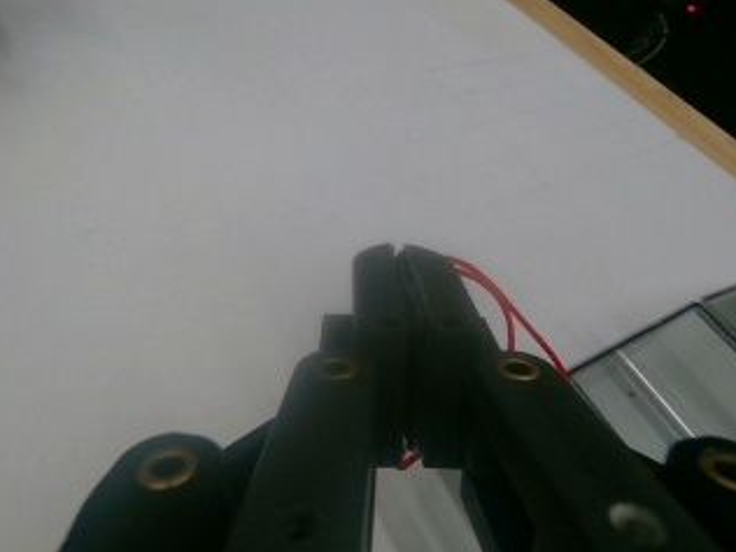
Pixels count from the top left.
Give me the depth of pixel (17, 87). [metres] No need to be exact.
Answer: 0.25 m
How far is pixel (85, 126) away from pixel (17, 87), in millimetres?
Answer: 45 mm
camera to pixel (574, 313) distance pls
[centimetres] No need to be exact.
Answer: 25 cm
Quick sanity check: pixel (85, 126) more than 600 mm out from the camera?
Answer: no
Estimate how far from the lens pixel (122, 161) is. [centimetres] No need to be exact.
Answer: 24 cm
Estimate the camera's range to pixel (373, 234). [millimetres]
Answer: 246 mm
